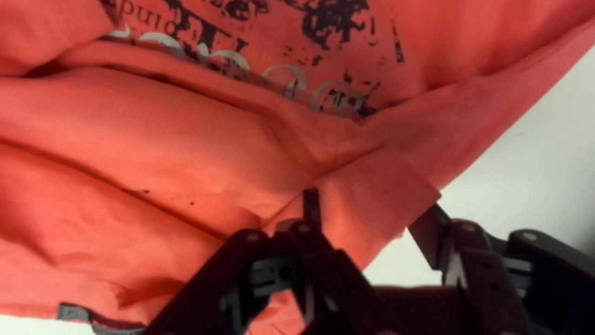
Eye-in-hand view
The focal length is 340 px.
What's the distance to the shirt @ (186, 134) from the camera position? Measure in cm. Tell me briefly. 14.8cm from the camera.
i need the depth for the point at (352, 127)
Measure in cm. Tell me briefly. 15.5cm, roughly.
What's the range from the camera to the point at (241, 250)? Measure in cm. Tell me briefly. About 11.0cm from the camera.
Relative to the camera, is the point at (480, 288) farther off than the point at (300, 188)? No.
So which is further, the point at (486, 151) or the point at (485, 252)? Tell me briefly. Probably the point at (486, 151).
Need depth of the point at (117, 32) from the camera. Measure in cm. Tell me briefly. The point at (117, 32) sits about 14.1cm away.
